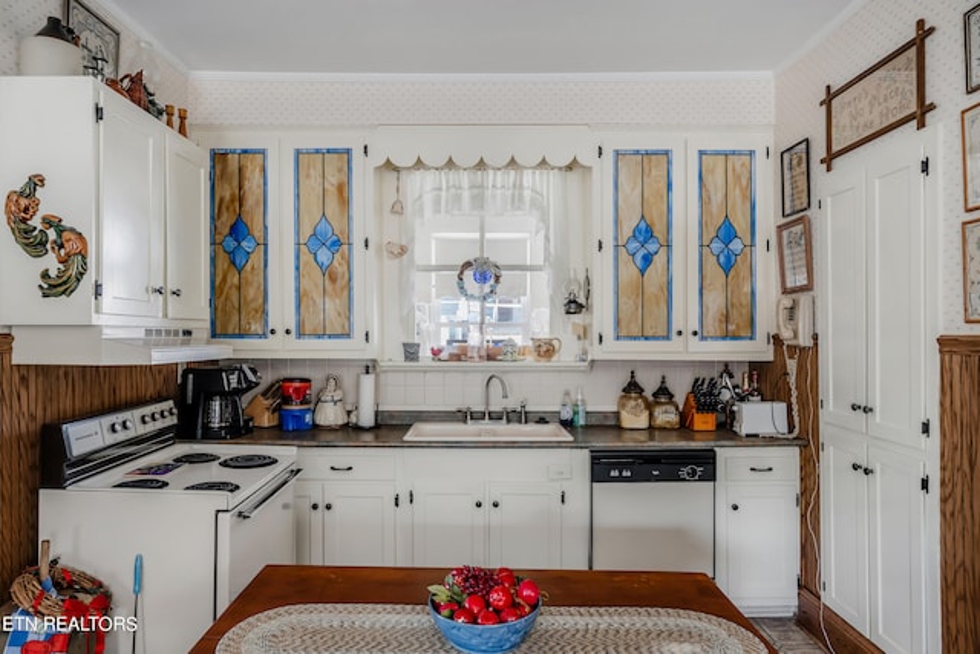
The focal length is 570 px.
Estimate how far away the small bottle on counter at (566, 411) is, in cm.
331.1
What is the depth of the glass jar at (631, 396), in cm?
320.3
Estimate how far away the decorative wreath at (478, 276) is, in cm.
340.2
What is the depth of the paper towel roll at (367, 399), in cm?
318.9
